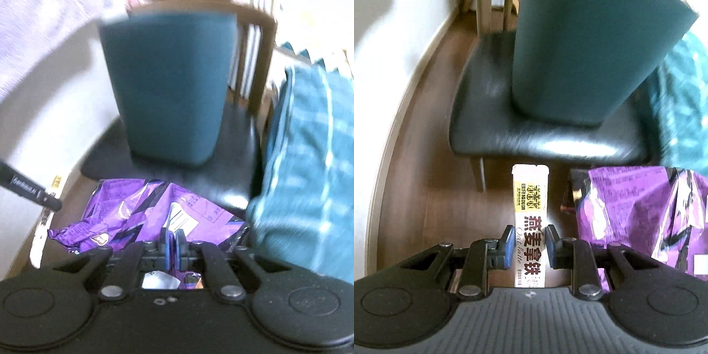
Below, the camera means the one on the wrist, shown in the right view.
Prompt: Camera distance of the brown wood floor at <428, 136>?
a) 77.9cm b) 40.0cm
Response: a)

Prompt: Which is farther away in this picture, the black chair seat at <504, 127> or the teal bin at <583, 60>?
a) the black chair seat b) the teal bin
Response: a)

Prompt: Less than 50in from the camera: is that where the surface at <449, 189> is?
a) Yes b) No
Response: a)

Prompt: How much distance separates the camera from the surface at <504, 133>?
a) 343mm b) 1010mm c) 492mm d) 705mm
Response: a)

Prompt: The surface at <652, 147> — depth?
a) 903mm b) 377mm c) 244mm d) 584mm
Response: b)

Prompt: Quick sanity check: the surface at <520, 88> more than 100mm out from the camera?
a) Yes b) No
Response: a)

